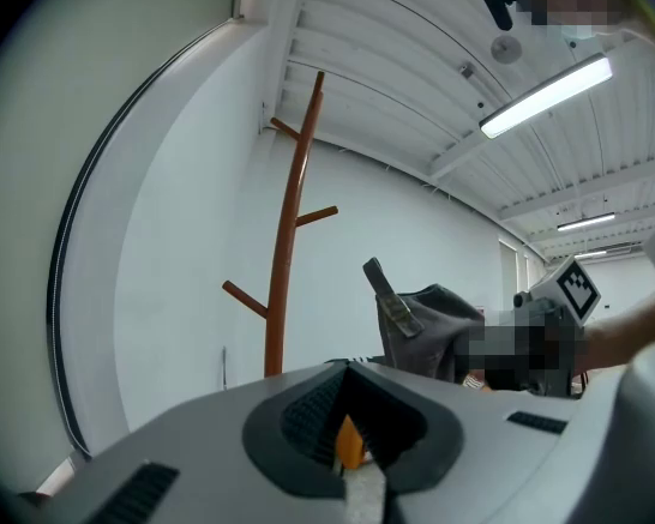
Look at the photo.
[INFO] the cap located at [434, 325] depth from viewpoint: 0.149 m
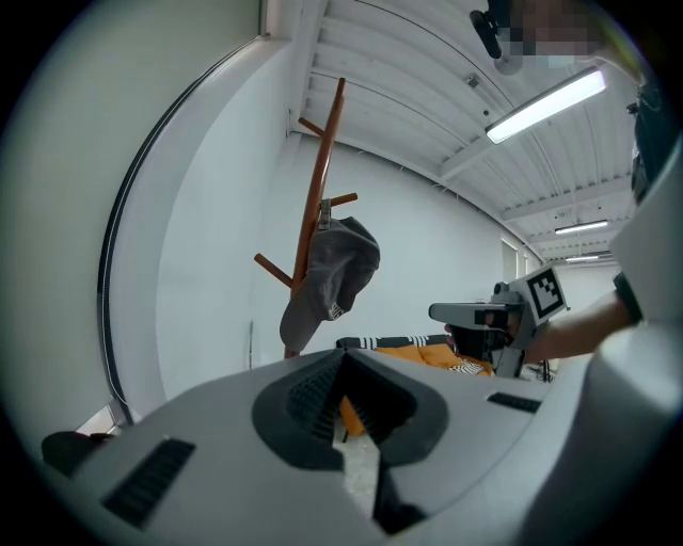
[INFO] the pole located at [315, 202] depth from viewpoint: 0.305 m
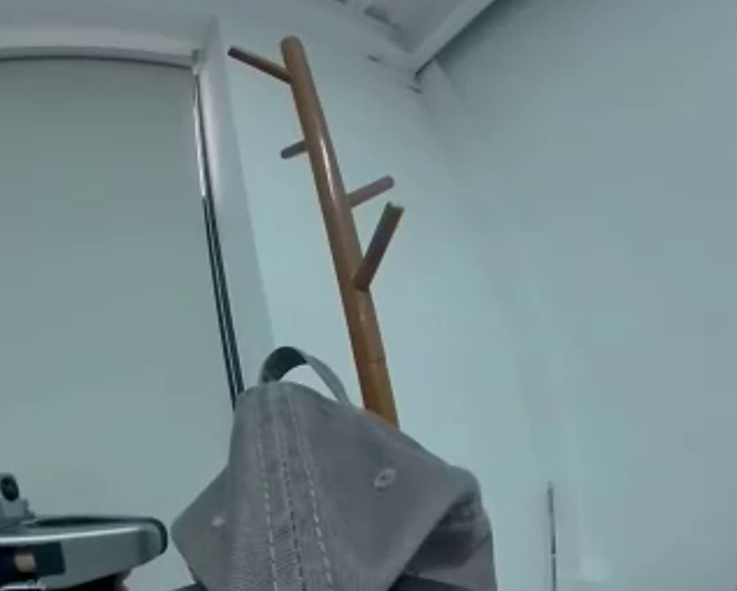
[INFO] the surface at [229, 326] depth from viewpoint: 0.881 m
